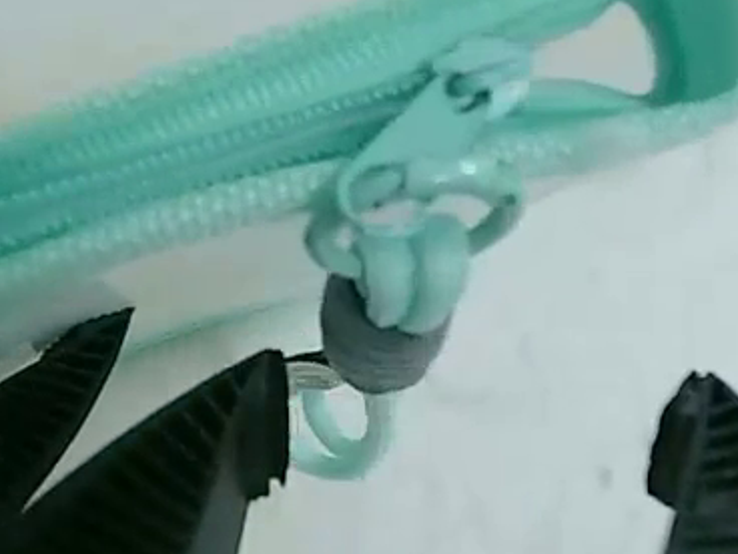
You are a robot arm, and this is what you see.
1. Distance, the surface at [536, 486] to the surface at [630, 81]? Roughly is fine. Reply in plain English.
I get 18 cm.
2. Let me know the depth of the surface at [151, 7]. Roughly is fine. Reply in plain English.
36 cm, roughly.
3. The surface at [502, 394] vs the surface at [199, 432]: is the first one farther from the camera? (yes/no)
yes
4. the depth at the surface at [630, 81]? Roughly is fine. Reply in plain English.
Approximately 37 cm.
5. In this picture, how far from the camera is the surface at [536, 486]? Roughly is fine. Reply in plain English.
Roughly 29 cm from the viewpoint.
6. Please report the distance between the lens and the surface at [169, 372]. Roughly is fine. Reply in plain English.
It's roughly 29 cm from the lens.
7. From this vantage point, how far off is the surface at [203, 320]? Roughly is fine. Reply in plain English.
Looks like 30 cm.
